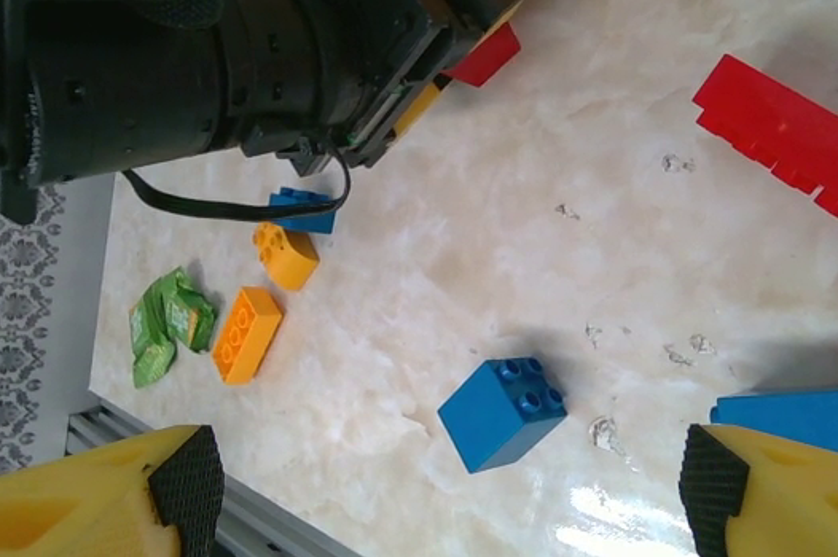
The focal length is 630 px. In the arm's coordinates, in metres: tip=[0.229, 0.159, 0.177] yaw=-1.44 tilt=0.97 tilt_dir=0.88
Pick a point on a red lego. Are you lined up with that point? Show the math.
Red lego: pixel (816, 150)
Going straight down, the gripper lands at: (767, 397)
Error right in the picture ~ 0.021 m
Error up in the picture ~ 0.073 m
Picture right, in the arm's axes = (cos(yaw), sin(yaw)) = (cos(-1.44), sin(-1.44)) = (0.130, -0.991)
Picture up, in the arm's axes = (-sin(yaw), cos(yaw)) = (0.991, 0.130)
Move = error right * picture right + error up * picture up = 0.021 * (0.130, -0.991) + 0.073 * (0.991, 0.130) = (0.075, -0.011) m
Target = tip + move = (0.229, 0.159) + (0.075, -0.011) = (0.304, 0.148) m
Length of the move = sqrt(0.075**2 + (-0.011)**2) = 0.076 m
Lined up (within 0.02 m)? 0.076 >= 0.02, so no
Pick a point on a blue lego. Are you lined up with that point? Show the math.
Blue lego: pixel (504, 408)
Going straight down, the gripper lands at: (767, 397)
Error right in the picture ~ -0.103 m
Error up in the picture ~ -0.010 m
Picture right, in the arm's axes = (cos(yaw), sin(yaw)) = (cos(-1.44), sin(-1.44)) = (0.130, -0.991)
Picture up, in the arm's axes = (-sin(yaw), cos(yaw)) = (0.991, 0.130)
Move = error right * picture right + error up * picture up = -0.103 * (0.130, -0.991) + (-0.010) * (0.991, 0.130) = (-0.023, 0.101) m
Target = tip + move = (0.229, 0.159) + (-0.023, 0.101) = (0.206, 0.260) m
Length of the move = sqrt((-0.023)**2 + 0.101**2) = 0.104 m
Lined up (within 0.02 m)? 0.104 >= 0.02, so no
